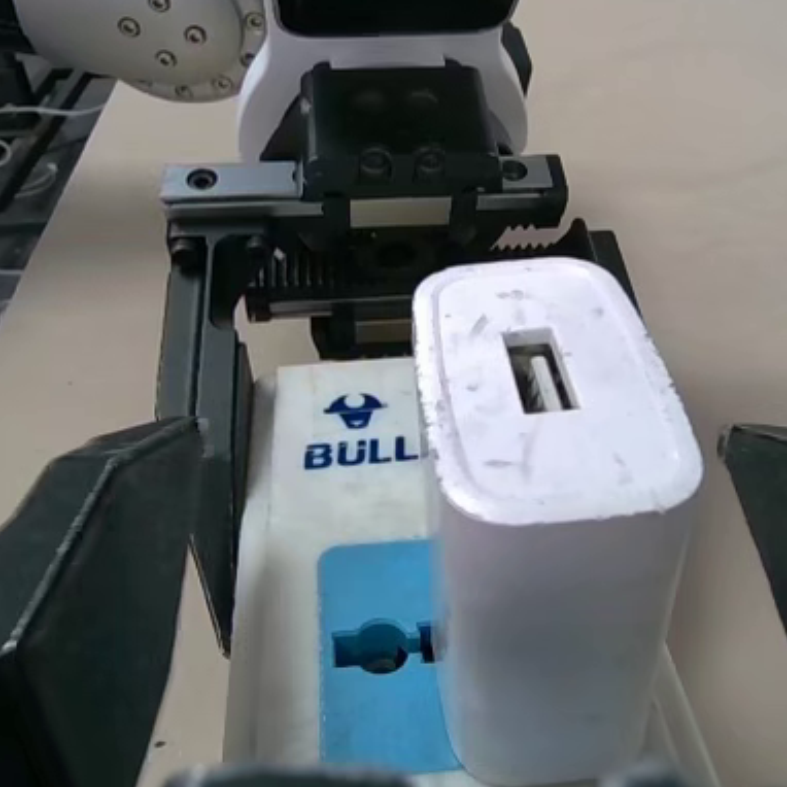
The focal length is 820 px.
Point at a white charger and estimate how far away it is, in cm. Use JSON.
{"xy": [551, 509], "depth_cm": 7.1}
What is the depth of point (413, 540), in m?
0.120
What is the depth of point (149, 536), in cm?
8.0
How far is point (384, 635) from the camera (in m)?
0.111
